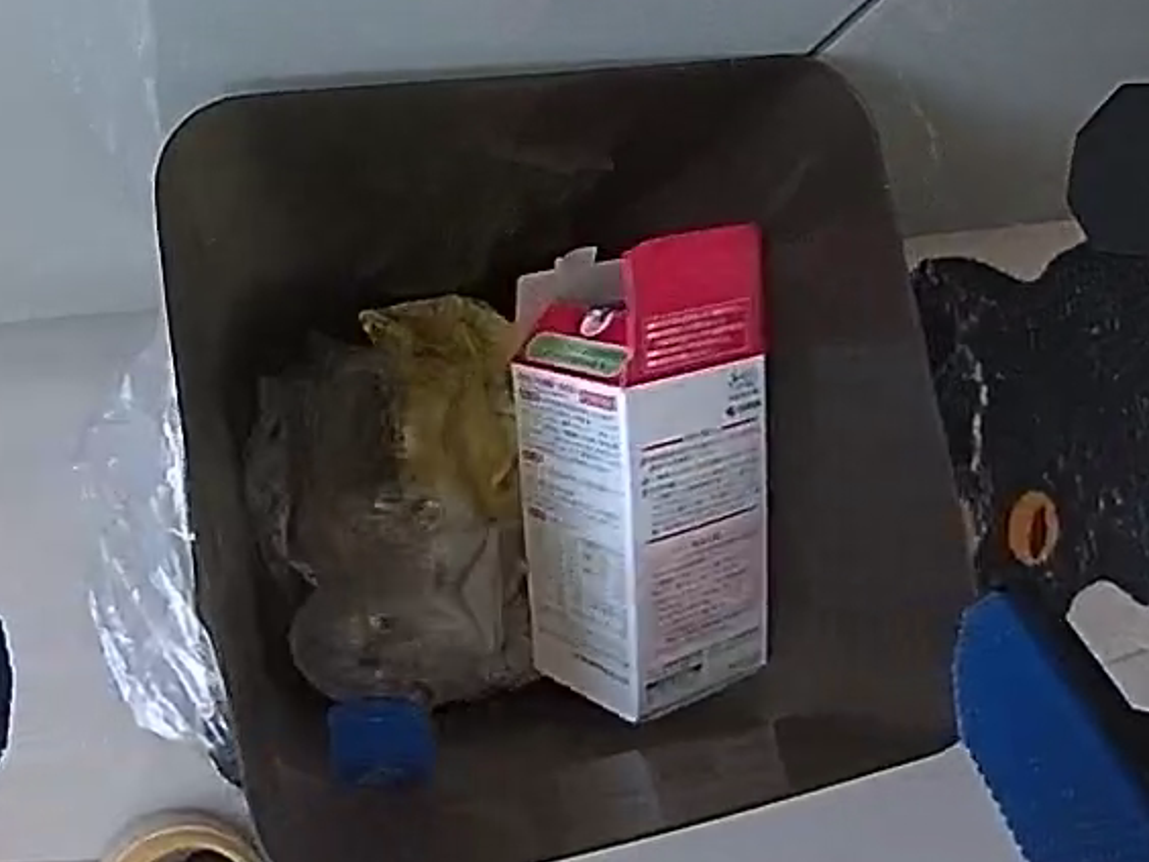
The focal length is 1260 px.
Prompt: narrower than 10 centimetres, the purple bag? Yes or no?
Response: not in frame

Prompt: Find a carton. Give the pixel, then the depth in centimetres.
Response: [654, 473], 36.6 centimetres

